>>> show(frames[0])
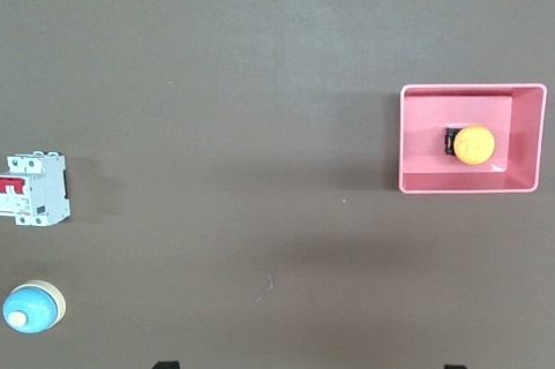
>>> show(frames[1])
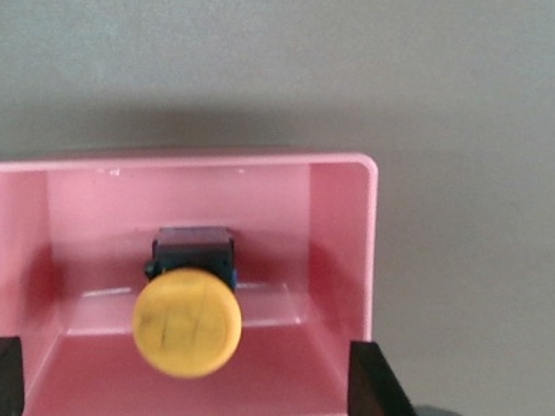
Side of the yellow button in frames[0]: right.
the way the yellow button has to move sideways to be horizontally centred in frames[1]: right.
